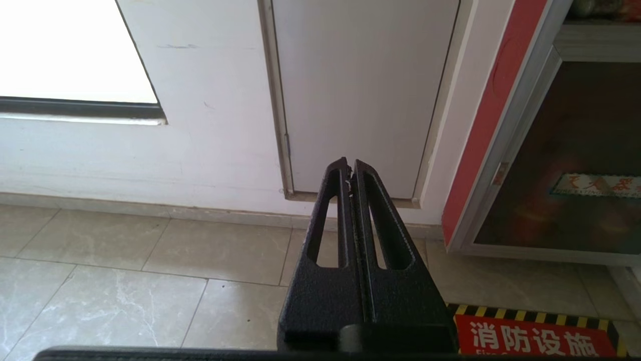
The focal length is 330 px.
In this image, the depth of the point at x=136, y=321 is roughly 122 centimetres.
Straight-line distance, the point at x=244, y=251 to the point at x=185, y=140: 53 centimetres.
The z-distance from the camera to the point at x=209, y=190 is 142 centimetres.
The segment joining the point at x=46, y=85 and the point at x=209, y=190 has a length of 71 centimetres.
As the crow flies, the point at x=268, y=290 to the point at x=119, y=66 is 99 centimetres.
